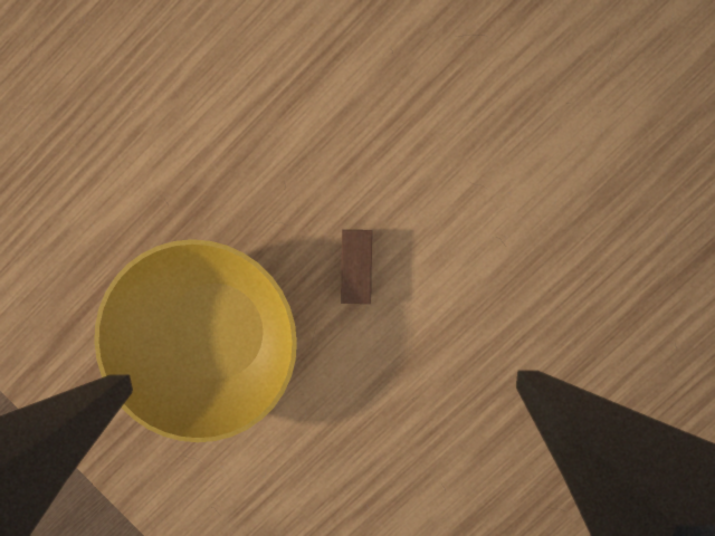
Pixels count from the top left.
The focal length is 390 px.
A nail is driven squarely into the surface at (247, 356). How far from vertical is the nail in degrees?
1 deg
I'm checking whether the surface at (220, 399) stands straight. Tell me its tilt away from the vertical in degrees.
48 deg
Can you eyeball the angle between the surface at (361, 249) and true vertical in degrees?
90 deg
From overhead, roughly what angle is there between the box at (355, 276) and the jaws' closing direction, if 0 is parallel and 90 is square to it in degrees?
88 deg
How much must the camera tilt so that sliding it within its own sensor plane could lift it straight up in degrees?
87 deg
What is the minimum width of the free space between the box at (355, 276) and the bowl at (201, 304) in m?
0.035 m
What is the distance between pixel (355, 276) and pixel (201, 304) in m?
0.113 m
